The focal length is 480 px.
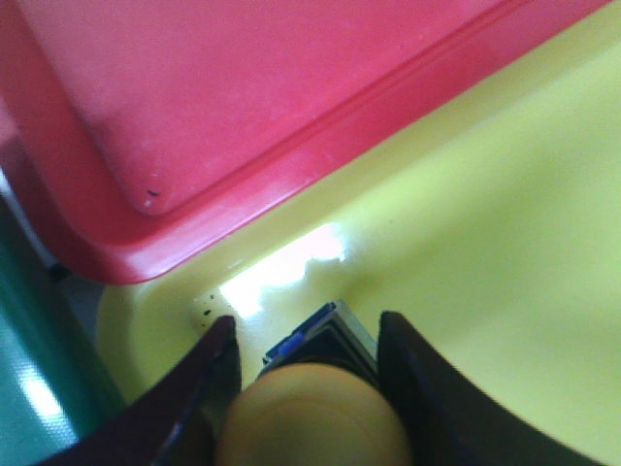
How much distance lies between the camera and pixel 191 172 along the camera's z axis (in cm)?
19.6

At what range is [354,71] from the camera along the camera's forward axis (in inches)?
7.36

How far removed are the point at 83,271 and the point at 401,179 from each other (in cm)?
12.0

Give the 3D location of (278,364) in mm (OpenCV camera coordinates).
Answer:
(-8, 38, 126)

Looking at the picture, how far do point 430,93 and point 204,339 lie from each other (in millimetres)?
106

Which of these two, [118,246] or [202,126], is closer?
[118,246]

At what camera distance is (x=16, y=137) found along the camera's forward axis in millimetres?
170

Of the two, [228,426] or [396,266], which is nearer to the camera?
[228,426]

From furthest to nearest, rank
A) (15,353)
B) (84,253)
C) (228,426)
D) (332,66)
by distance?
(332,66)
(84,253)
(15,353)
(228,426)

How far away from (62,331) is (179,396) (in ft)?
0.261

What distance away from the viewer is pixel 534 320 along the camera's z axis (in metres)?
0.180

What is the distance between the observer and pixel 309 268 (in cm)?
19.0

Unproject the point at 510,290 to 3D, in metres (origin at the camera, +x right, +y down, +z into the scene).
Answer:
(0.077, 0.026, 0.181)

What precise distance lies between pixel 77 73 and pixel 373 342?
16.2 centimetres

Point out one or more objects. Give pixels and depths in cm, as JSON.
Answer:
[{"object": "yellow button", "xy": [310, 416], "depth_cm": 8.5}, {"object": "red tray", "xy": [243, 96], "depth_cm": 19.4}, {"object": "yellow tray", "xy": [485, 223], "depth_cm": 18.2}]

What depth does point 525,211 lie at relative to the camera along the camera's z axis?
180 mm

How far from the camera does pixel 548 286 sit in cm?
17.9

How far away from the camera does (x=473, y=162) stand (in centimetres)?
18.2
